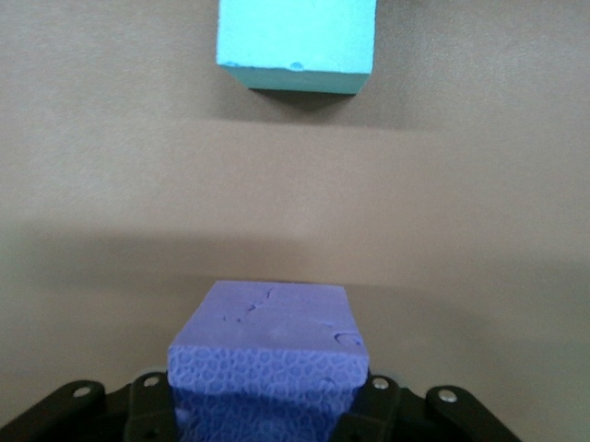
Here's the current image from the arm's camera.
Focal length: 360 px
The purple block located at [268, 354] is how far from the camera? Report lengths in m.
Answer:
0.106
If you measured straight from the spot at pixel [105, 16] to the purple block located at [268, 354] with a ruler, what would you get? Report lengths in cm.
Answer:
20.0
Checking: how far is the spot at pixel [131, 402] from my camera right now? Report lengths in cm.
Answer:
10.3
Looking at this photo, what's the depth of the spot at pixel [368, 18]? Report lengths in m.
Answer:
0.132
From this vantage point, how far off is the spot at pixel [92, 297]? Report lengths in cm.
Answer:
22.5
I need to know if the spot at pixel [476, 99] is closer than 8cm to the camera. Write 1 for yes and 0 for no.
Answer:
0
